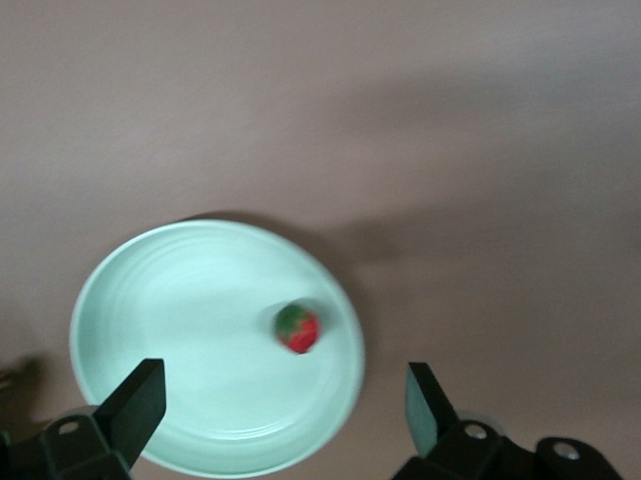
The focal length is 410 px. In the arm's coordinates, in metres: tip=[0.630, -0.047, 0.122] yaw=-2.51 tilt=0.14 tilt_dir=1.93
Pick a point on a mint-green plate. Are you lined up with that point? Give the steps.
Mint-green plate: at (189, 294)
Where the gripper would land: (303, 285)
Gap right in the image ≈ -0.080 m
Gap up in the image ≈ -0.007 m
Image right, in the arm's axes = (cos(yaw), sin(yaw)) = (cos(-2.51), sin(-2.51)) = (-0.807, -0.590)
Image up, in the arm's axes = (-sin(yaw), cos(yaw)) = (0.590, -0.807)
Move = gap right × image right + gap up × image up = -0.080 × (-0.807, -0.590) + (-0.007) × (0.590, -0.807) = (0.060, 0.053) m
New position = tip + move = (0.630, -0.047) + (0.060, 0.053) = (0.690, 0.006) m
Length of the move = √(0.060² + 0.053²) = 0.080 m
Lined up (within 0.02 m)? 0.080 ≥ 0.02, so no
